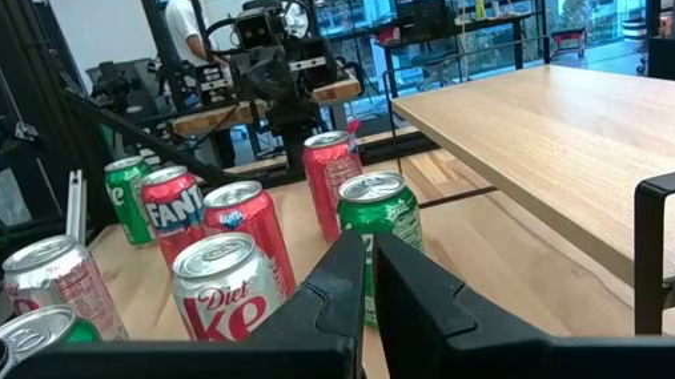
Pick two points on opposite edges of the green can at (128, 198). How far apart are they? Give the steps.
Real span ≈ 12.4 cm
Edges: (126, 159), (131, 244)
Apparent span = √((131 − 126)² + (244 − 159)²) = 85 px
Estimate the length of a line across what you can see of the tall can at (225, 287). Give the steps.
Real span ≈ 6.2 cm
Edges: (177, 306), (270, 270)
Apparent span = √((270 − 177)² + (306 − 270)²) = 100 px
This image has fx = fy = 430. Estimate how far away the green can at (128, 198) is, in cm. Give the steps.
Distance from the camera = focal length × real span ÷ apparent span = 430 × 12.4 ÷ 85 = 62.7 cm
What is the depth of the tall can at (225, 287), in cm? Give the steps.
Distance from the camera = focal length × real span ÷ apparent span = 430 × 6.2 ÷ 100 = 26.7 cm
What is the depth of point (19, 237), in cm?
80.6
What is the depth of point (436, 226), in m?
0.48
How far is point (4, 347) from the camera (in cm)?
17.0
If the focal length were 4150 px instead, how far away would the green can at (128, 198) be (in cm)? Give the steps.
Distance from the camera = focal length × real span ÷ apparent span = 4150 × 12.4 ÷ 85 = 605.4 cm
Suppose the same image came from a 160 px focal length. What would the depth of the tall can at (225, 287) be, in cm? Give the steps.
Distance from the camera = focal length × real span ÷ apparent span = 160 × 6.2 ÷ 100 = 9.9 cm
